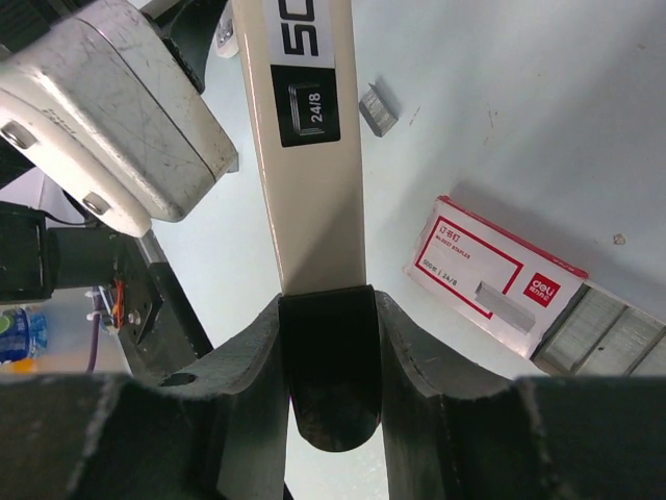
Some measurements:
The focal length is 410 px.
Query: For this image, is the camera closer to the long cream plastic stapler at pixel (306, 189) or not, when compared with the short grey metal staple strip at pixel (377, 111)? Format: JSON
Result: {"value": true}
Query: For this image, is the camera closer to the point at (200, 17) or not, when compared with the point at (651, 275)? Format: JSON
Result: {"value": false}
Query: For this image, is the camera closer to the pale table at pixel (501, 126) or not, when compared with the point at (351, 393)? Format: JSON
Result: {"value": false}
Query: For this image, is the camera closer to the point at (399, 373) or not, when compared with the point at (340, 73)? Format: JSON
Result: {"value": true}
